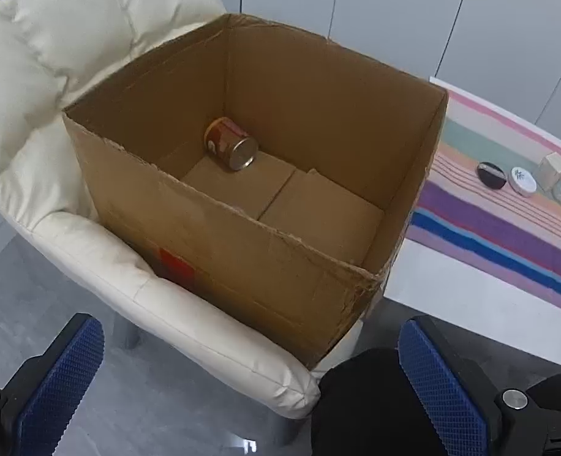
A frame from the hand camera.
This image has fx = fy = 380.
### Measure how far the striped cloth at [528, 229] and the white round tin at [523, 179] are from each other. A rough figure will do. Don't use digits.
ninety-seven millimetres

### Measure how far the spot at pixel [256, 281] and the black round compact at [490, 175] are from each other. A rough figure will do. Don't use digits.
four hundred fifty-seven millimetres

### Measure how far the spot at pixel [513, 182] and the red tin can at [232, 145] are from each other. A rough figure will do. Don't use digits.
four hundred sixty-six millimetres

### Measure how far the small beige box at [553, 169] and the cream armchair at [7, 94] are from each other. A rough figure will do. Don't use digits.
eight hundred twelve millimetres

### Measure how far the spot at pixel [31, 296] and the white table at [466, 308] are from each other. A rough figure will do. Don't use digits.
nine hundred fifty-nine millimetres

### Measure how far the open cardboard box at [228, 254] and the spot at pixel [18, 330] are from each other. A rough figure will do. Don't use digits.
eight hundred seven millimetres

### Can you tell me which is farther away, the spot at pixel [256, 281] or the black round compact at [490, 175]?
the black round compact at [490, 175]

